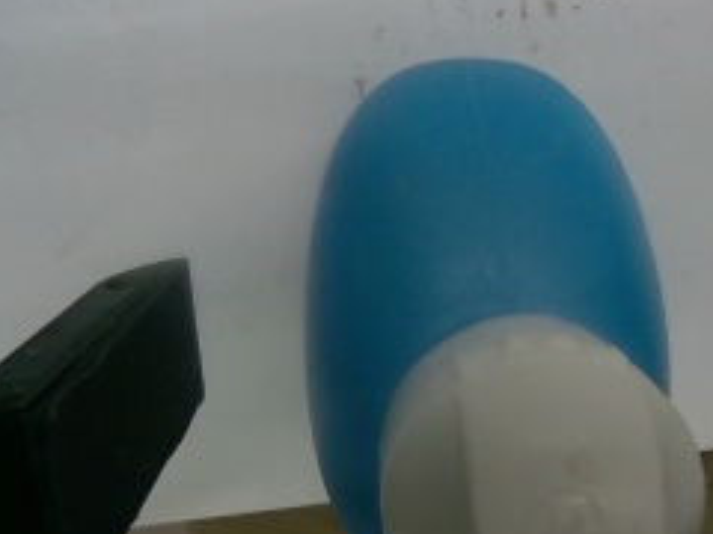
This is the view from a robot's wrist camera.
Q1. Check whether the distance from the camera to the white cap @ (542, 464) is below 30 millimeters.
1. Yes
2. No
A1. 2

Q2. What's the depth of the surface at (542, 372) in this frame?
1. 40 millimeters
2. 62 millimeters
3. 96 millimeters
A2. 2

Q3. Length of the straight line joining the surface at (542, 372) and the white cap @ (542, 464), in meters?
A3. 0.009 meters

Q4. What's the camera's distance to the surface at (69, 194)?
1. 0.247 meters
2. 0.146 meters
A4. 1

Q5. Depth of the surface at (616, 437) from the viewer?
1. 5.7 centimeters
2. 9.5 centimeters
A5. 1

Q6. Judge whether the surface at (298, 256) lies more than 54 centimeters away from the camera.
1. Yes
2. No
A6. 2

